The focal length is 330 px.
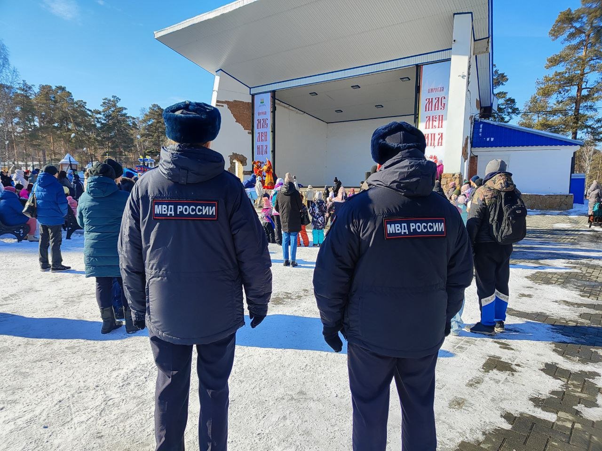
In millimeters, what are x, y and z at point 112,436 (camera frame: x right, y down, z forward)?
(-1173, 1311, 2020)

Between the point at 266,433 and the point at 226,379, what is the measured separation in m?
0.65

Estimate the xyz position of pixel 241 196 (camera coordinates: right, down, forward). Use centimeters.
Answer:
(-31, -16, 172)

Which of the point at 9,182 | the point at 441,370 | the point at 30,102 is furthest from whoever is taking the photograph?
the point at 30,102

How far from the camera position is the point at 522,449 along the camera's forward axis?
1.95m

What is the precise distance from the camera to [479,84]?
20422 millimetres

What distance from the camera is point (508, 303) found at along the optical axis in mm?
4133

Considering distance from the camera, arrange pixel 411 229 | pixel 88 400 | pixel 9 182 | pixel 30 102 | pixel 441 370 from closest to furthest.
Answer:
pixel 411 229, pixel 88 400, pixel 441 370, pixel 9 182, pixel 30 102

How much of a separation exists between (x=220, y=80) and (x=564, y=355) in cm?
1934

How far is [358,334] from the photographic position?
1599 millimetres

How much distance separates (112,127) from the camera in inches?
1549

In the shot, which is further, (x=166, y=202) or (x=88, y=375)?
(x=88, y=375)

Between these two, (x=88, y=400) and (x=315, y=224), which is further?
(x=315, y=224)

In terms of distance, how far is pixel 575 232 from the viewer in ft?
34.7

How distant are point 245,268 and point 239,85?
1997 cm

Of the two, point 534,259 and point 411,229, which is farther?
point 534,259

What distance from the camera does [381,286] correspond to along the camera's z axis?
154 cm

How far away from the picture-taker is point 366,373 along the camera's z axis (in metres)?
1.59

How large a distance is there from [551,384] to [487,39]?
50.5 feet

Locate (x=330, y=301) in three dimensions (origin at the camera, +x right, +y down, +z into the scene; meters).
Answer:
(0.15, 0.39, 1.64)

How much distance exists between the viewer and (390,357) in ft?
5.18

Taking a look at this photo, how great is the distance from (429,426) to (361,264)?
88cm

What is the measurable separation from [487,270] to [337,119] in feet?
87.5
